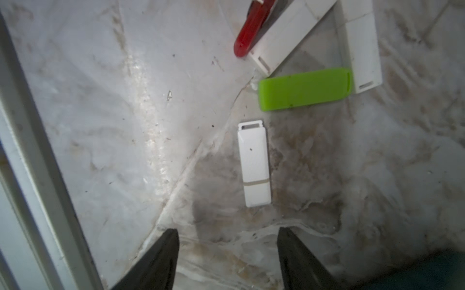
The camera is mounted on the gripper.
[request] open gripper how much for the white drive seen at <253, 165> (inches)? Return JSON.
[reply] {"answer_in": 0.8}
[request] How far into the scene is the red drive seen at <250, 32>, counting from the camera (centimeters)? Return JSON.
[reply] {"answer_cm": 8.3}
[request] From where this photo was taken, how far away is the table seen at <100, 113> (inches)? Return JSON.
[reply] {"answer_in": 4.0}
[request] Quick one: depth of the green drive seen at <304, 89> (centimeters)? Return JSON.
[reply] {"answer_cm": 9.9}
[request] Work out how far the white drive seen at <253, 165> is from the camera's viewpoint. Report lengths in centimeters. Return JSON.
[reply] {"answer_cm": 11.2}
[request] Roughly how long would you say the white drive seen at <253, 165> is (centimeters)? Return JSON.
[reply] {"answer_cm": 6.0}
